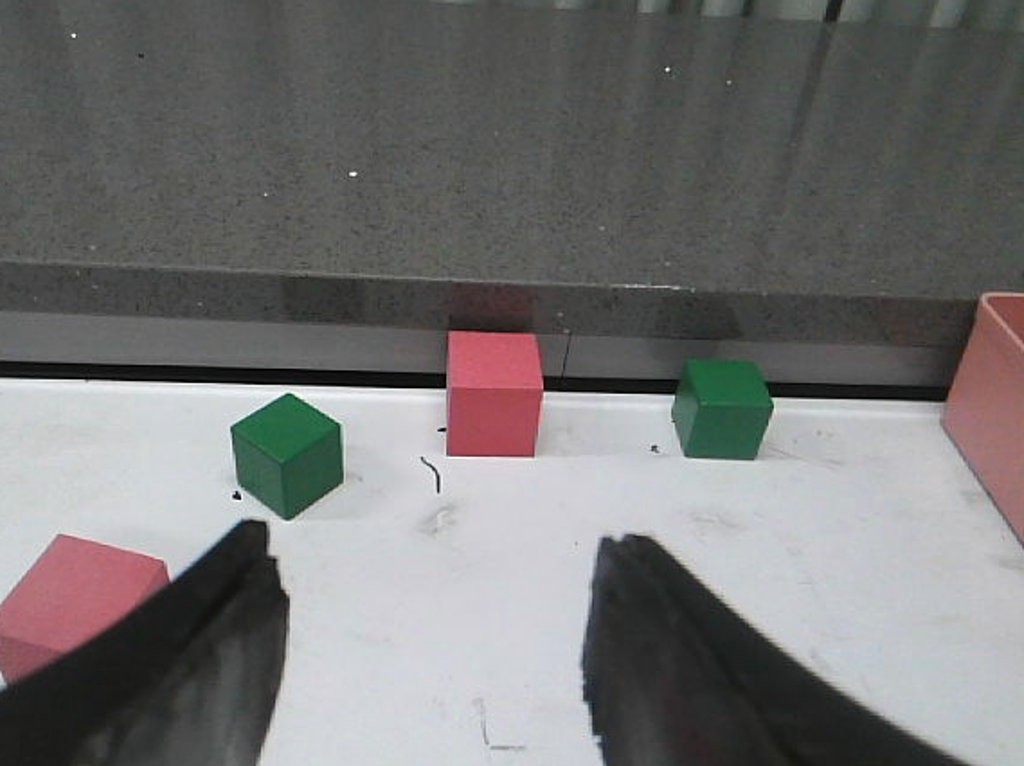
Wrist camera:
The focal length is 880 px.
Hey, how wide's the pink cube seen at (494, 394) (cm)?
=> 6.0 centimeters wide.
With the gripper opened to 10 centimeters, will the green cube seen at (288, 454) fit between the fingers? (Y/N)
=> Y
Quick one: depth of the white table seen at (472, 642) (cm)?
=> 47.7 centimeters, roughly.
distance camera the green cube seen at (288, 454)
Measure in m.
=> 0.514 meters or so.
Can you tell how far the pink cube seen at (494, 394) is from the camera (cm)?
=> Roughly 55.3 centimeters from the viewpoint.
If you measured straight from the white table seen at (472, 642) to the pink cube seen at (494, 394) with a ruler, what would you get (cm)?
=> Looks like 15.4 centimeters.
